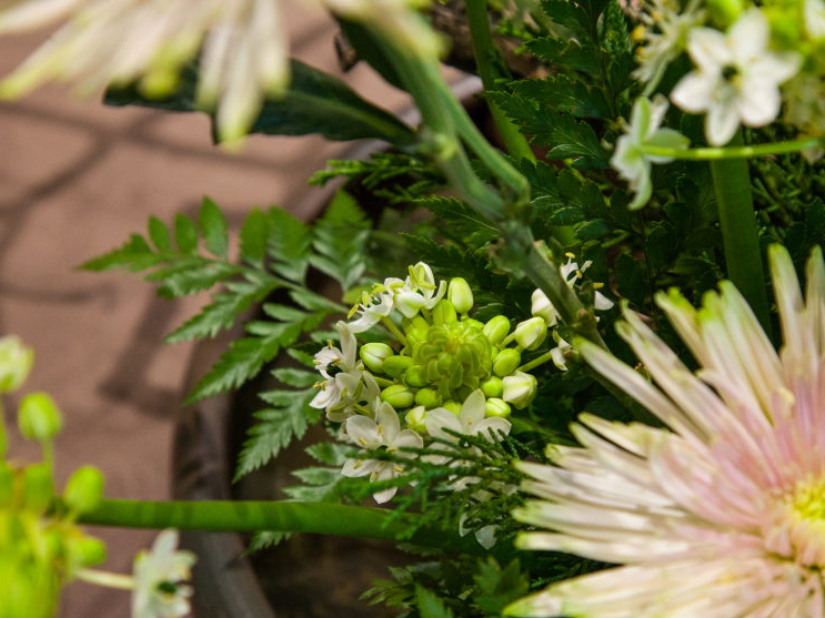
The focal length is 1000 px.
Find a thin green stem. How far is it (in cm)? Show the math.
Position in the image: (278, 520)
Edge pixels: (83, 514), (485, 551)
Size in the image = sqrt((485 - 83)^2 + (551 - 514)^2) = 404 px
Physical size ≈ 9.3 cm
Depth = focal length * physical size / size in the image = 1000 * 9.3 / 404 = 23.0 cm
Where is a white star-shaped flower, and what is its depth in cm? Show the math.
Position in the image: (734, 77)
Edge pixels: (706, 138), (767, 20)
Size in the image = sqrt((767 - 706)^2 + (138 - 20)^2) = 133 px
Physical size ≈ 2.4 cm
Depth = focal length * physical size / size in the image = 1000 * 2.4 / 133 = 18.0 cm
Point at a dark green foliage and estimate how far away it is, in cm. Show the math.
Position in the image: (290, 108)
Edge pixels: (110, 88), (415, 133)
Size in the image = sqrt((415 - 110)^2 + (133 - 88)^2) = 308 px
Physical size ≈ 5.9 cm
Depth = focal length * physical size / size in the image = 1000 * 5.9 / 308 = 19.2 cm
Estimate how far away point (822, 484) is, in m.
0.24
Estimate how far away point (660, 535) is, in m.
0.23
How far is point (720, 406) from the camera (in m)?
0.23
